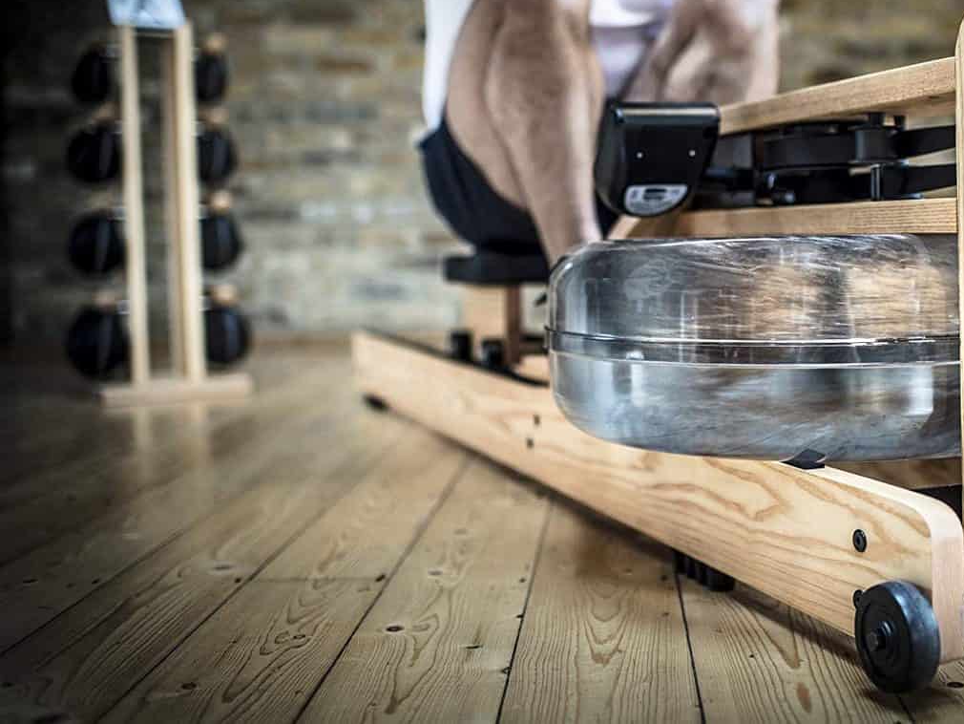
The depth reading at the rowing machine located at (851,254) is 5.9 ft.
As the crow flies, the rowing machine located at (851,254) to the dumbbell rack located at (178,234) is 8.2 ft.
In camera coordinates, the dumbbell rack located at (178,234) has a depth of 13.0 ft.
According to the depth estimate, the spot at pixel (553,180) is 8.5 ft from the camera.
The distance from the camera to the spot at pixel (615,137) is 6.9 ft.
